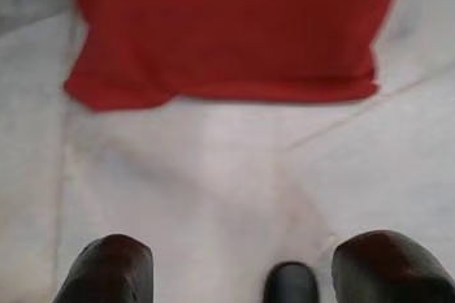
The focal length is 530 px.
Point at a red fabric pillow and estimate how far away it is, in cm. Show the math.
Pixel: (204, 4)
Endpoints: (82, 11), (385, 11)
Apparent size = 385 - 82 = 303 px
Real size: about 29.4 cm
Depth = focal length * real size / apparent size = 530 * 29.4 / 303 = 51.4 cm
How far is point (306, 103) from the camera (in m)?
0.628
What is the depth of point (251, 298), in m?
0.644
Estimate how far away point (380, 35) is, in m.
0.624
